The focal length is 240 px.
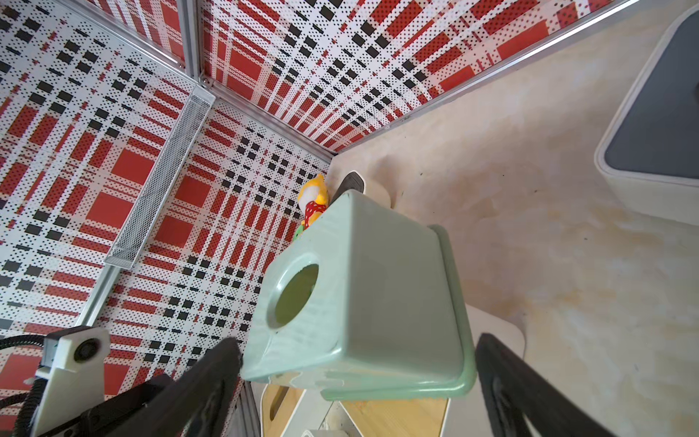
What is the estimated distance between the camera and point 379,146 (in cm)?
60.1

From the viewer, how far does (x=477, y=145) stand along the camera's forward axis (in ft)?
1.16

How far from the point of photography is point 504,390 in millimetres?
83

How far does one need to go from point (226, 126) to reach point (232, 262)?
387mm

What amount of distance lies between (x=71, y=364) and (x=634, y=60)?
0.61 meters

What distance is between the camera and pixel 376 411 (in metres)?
0.21

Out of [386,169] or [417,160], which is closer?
[417,160]

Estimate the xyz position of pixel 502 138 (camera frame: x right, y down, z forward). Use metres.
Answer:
(0.200, -0.095, 0.324)

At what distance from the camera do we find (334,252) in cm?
16.2

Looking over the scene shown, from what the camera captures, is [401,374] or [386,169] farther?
[386,169]

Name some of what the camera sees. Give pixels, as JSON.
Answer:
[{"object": "mint box", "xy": [378, 295]}]

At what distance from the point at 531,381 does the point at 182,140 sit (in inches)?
31.53

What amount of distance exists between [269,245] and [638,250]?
2.602 ft

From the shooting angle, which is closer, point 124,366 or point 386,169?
point 386,169

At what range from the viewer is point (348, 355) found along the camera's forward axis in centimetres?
12.3

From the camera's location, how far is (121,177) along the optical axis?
2.035 ft

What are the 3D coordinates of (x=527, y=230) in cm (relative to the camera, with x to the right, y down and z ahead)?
(18.4, 1.5, 25.6)

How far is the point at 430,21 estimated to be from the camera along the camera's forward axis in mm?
392
